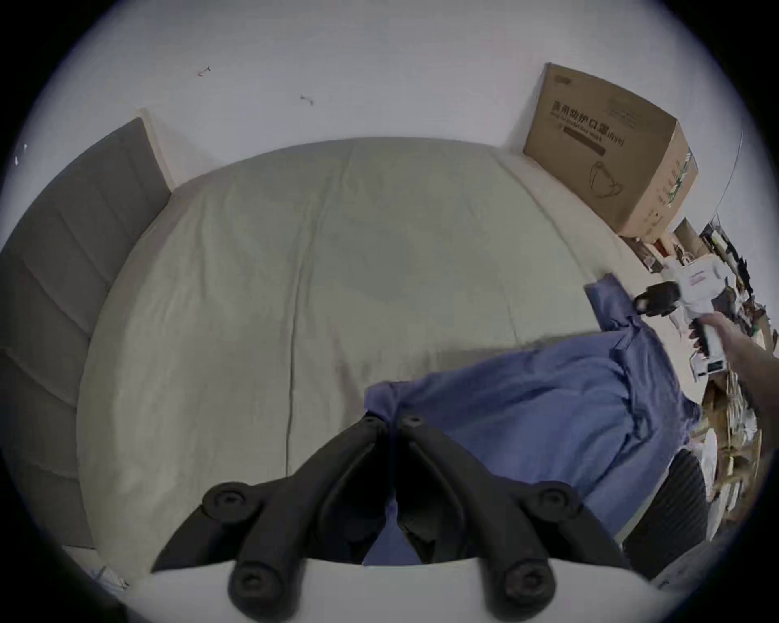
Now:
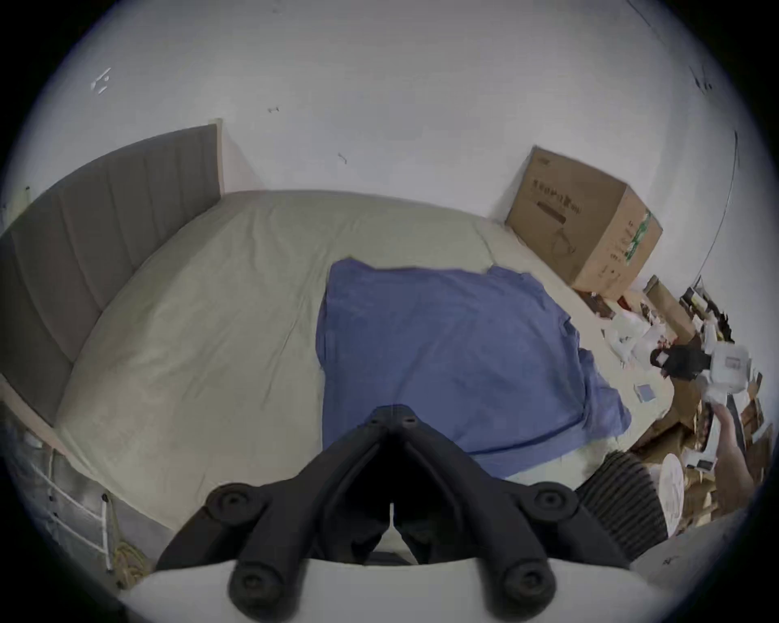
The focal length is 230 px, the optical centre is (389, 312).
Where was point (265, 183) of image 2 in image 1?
[219, 159]
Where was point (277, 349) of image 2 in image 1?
[276, 466]
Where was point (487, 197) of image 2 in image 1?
[500, 123]
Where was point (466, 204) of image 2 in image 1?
[476, 133]
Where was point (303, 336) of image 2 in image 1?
[307, 433]
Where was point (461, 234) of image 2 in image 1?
[486, 173]
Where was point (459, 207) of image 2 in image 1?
[469, 137]
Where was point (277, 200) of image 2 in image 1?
[234, 175]
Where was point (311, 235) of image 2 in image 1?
[282, 216]
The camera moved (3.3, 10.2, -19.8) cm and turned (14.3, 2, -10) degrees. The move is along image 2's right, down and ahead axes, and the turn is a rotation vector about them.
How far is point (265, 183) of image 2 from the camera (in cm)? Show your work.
Same point in image 1: (219, 159)
Lens distortion: too large to triangulate
Depth ≈ 87.3 cm
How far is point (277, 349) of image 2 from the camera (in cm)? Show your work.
Same point in image 1: (276, 466)
Lens distortion: too large to triangulate
Depth ≈ 32.2 cm
